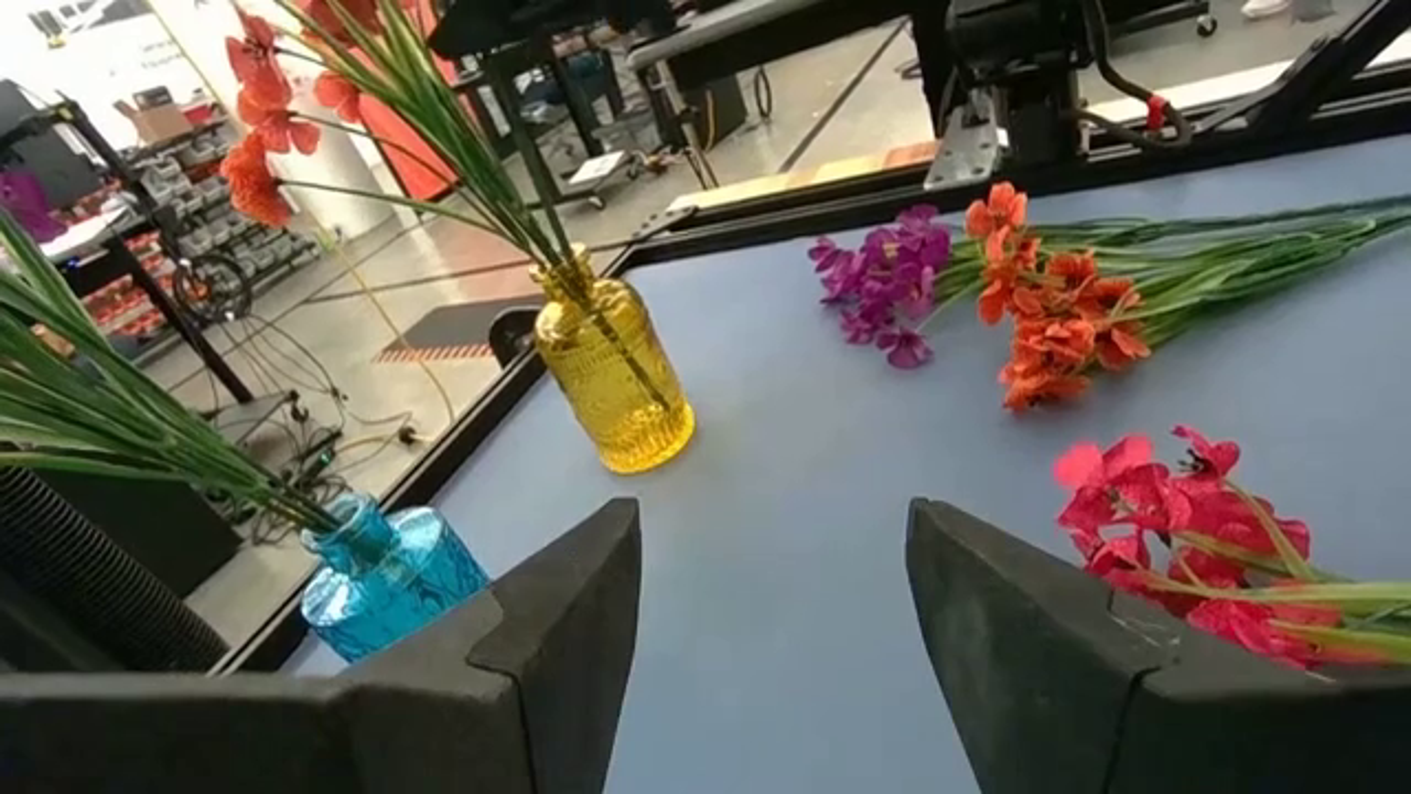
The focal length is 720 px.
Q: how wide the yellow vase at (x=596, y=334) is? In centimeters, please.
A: 5.9 centimeters
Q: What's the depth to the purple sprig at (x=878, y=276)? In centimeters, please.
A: 45.7 centimeters
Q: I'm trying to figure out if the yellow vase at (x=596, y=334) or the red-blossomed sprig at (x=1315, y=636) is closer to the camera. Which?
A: the red-blossomed sprig
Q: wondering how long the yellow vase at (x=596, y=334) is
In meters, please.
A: 0.122 meters
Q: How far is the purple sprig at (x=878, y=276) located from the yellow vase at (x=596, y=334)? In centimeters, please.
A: 19.0 centimeters
